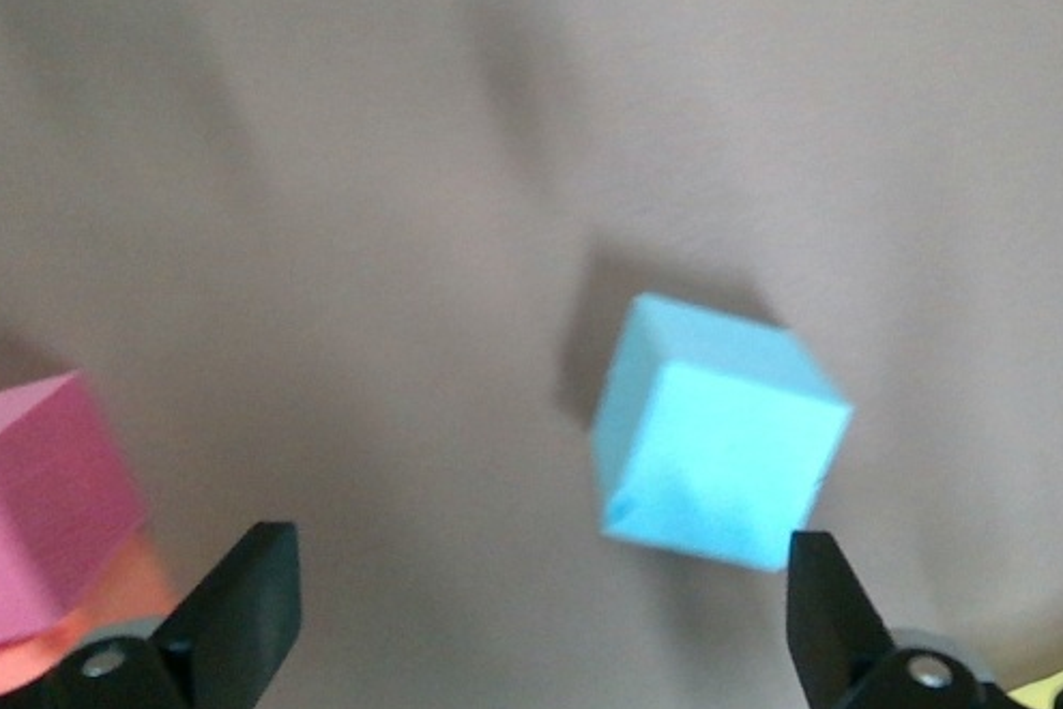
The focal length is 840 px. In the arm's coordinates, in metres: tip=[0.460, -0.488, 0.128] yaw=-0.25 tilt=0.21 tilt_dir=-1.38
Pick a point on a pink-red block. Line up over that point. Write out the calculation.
Pink-red block: pixel (20, 495)
Spot straight below the gripper: (532, 333)
Offset right in the image ~ -0.156 m
Offset up in the image ~ -0.027 m
Image right, in the arm's axes = (cos(yaw), sin(yaw)) = (cos(-0.25), sin(-0.25)) = (0.969, -0.247)
Image up, in the arm's axes = (-sin(yaw), cos(yaw)) = (0.247, 0.969)
Move = offset right * image right + offset up * image up = -0.156 * (0.969, -0.247) + (-0.027) * (0.247, 0.969) = (-0.158, 0.012) m
Goal = tip + move = (0.460, -0.488) + (-0.158, 0.012) = (0.302, -0.476) m
Length of the move = sqrt((-0.158)**2 + 0.012**2) = 0.158 m
Lined up before moving (within 0.02 m)? 0.158 >= 0.02, so no
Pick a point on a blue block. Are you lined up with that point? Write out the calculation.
Blue block: pixel (716, 432)
Spot straight below the gripper: (532, 333)
Offset right in the image ~ 0.050 m
Offset up in the image ~ -0.008 m
Image right, in the arm's axes = (cos(yaw), sin(yaw)) = (cos(-0.25), sin(-0.25)) = (0.969, -0.247)
Image up, in the arm's axes = (-sin(yaw), cos(yaw)) = (0.247, 0.969)
Move = offset right * image right + offset up * image up = 0.050 * (0.969, -0.247) + (-0.008) * (0.247, 0.969) = (0.046, -0.020) m
Goal = tip + move = (0.460, -0.488) + (0.046, -0.020) = (0.506, -0.508) m
Length of the move = sqrt(0.046**2 + (-0.020)**2) = 0.050 m
Lined up (within 0.02 m)? 0.050 >= 0.02, so no
